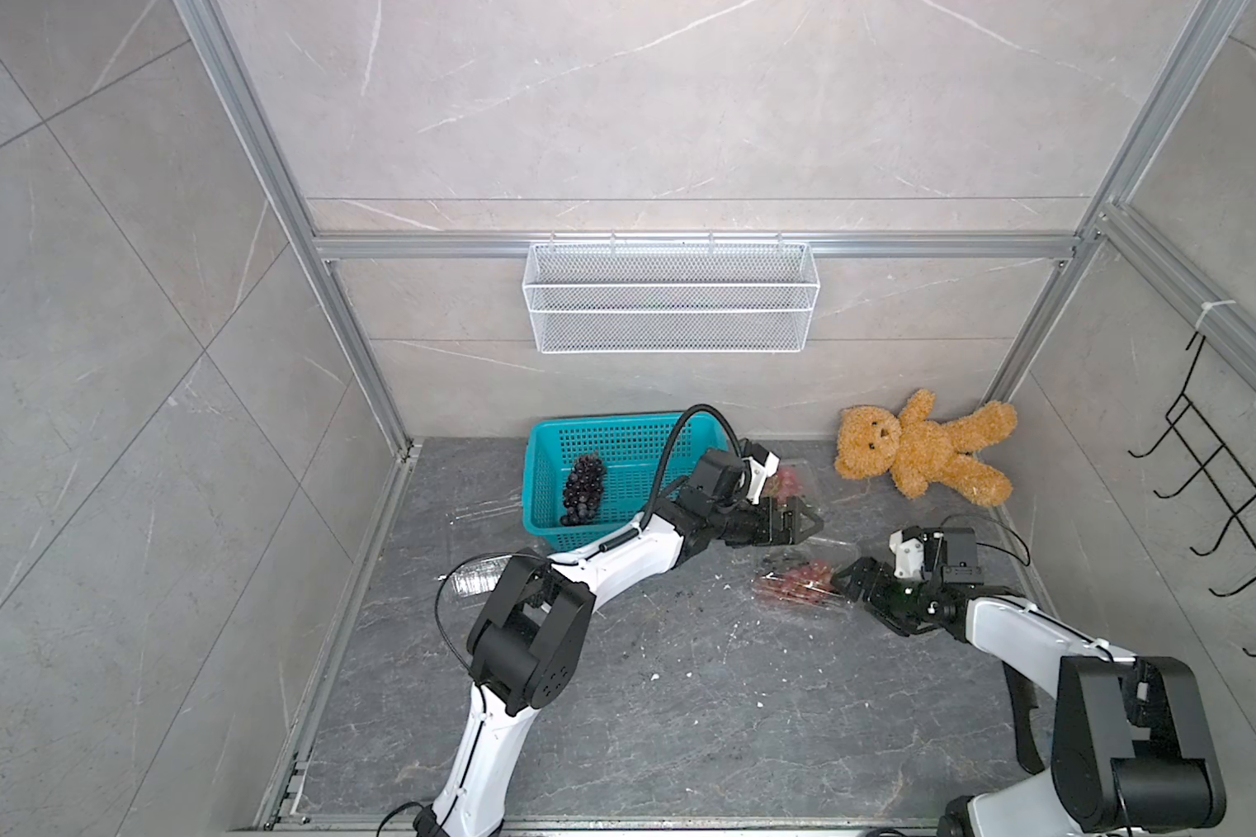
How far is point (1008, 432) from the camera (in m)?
1.085
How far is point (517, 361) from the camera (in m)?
1.124
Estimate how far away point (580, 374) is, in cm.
113.5
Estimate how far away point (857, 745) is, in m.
0.855
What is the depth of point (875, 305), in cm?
103.9
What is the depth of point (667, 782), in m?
0.824
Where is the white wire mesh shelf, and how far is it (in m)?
(578, 305), 0.900 m
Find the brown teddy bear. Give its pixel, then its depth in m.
(912, 444), 1.127 m
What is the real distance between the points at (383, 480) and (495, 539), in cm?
33.3
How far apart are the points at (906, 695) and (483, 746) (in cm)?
62.7
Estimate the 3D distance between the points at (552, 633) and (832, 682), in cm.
53.4
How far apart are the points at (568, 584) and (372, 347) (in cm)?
76.9
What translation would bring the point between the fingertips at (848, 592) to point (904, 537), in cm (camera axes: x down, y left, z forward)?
-8.9, -6.8, -5.0
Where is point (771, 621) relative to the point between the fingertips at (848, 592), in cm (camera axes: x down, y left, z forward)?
5.5, 11.5, 3.7
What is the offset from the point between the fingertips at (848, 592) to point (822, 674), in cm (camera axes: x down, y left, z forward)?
12.3, 4.7, -1.9
